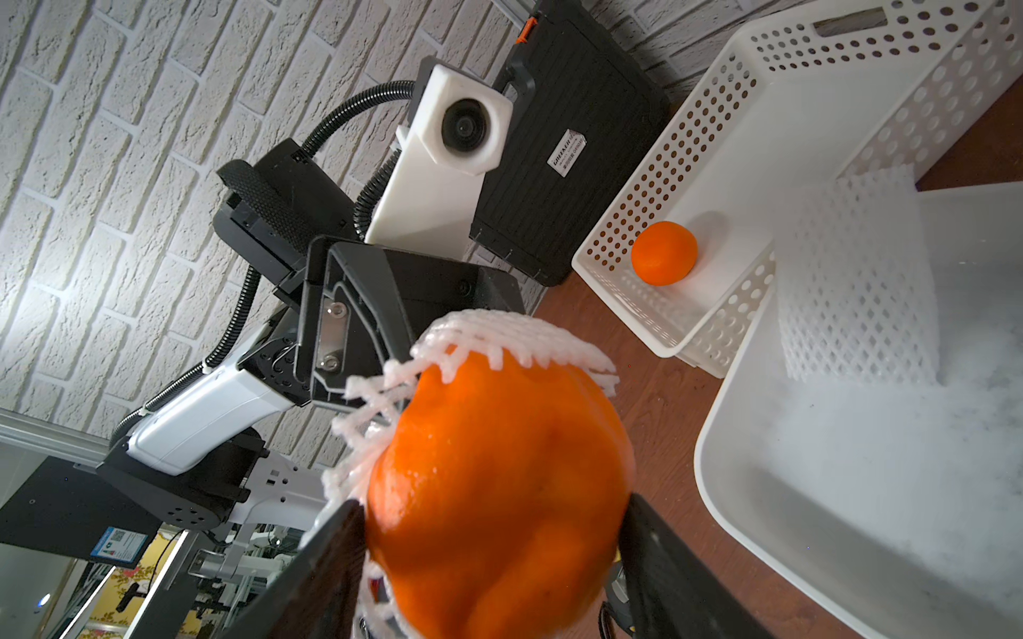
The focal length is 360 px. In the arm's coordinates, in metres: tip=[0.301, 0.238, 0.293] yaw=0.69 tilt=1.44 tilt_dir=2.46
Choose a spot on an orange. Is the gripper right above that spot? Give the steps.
Orange: pixel (498, 486)
Where the gripper would land: (496, 518)
Error right in the picture ≈ 0.019 m
Error up in the picture ≈ -0.003 m
Picture right, in the arm's axes = (cos(yaw), sin(yaw)) = (cos(0.69), sin(0.69)) = (0.771, 0.637)
Picture up, in the arm's axes = (-sin(yaw), cos(yaw)) = (-0.637, 0.771)
Move = error right * picture right + error up * picture up = 0.019 * (0.771, 0.637) + (-0.003) * (-0.637, 0.771) = (0.017, 0.010) m
Goal = tip + move = (0.301, 0.238) + (0.017, 0.010) = (0.318, 0.248) m
Distance to move = sqrt(0.017^2 + 0.010^2) = 0.01972 m
Lined up (within 0.02 m)? 0.01972 < 0.02, so yes
